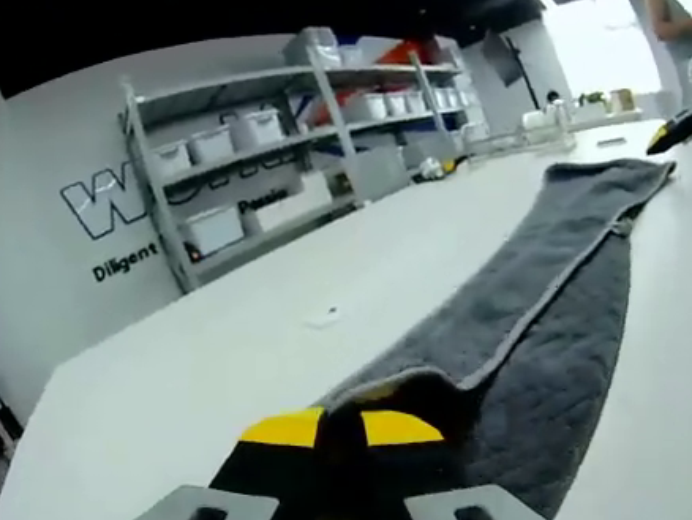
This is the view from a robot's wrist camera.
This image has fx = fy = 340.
Euclidean distance the white desk @ [220, 342] to pixel [166, 119] ... 2.46 meters
farther from lens, the white desk @ [220, 342] or pixel [250, 199] ... pixel [250, 199]
camera range to pixel [556, 487] ... 0.09 meters
pixel [146, 384] depth estimate ... 0.35 meters
pixel [481, 196] depth value ... 0.71 meters
